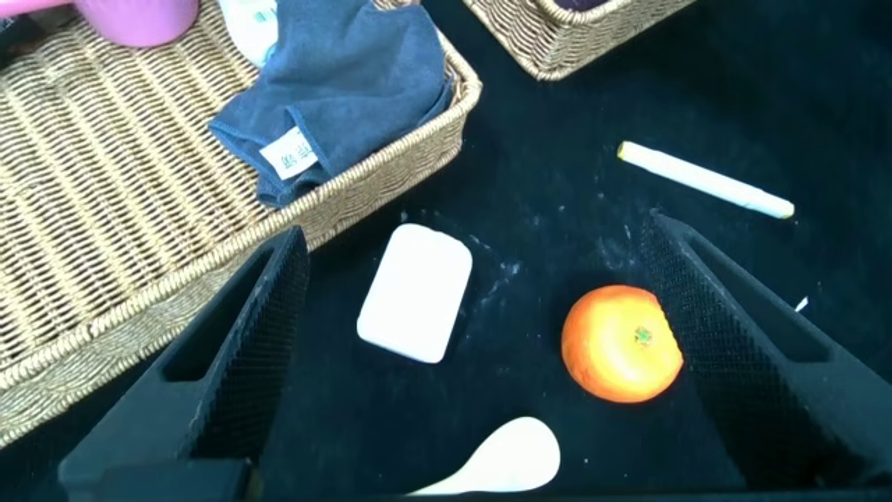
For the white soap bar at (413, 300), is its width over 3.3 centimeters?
Yes
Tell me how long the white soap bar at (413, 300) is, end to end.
Approximately 8.5 centimeters
